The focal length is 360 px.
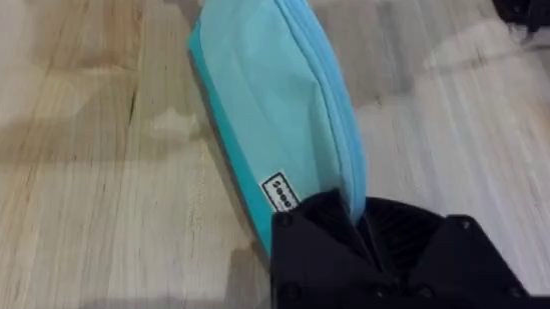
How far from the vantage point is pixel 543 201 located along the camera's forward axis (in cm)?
31.9

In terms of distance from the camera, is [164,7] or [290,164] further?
[164,7]

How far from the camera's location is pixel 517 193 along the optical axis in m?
0.318

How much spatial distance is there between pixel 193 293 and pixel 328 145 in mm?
129

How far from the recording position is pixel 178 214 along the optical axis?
0.250m

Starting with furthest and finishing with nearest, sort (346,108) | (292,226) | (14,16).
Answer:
1. (14,16)
2. (346,108)
3. (292,226)

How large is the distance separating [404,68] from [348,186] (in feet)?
0.720

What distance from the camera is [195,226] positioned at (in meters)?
0.248

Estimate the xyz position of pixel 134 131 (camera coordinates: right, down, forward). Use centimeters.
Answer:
(-10.4, -1.7, 27.0)

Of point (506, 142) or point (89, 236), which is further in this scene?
point (506, 142)

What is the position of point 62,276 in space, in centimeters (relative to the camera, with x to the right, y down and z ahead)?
(-13.0, 7.5, 21.9)

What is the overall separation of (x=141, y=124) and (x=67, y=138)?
0.051 meters

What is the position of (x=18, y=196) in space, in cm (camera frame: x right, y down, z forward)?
(-16.8, 2.7, 23.4)

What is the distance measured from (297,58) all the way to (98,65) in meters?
0.179

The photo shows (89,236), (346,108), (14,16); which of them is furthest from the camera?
(14,16)

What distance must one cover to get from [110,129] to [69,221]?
7.2 centimetres

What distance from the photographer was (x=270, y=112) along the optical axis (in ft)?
0.679

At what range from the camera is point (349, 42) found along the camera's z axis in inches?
14.03

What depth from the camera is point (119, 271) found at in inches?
8.90

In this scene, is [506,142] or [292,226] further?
[506,142]

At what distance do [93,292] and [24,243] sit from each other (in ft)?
0.177

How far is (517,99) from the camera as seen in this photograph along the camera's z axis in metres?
0.370

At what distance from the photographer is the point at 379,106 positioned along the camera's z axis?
1.080ft
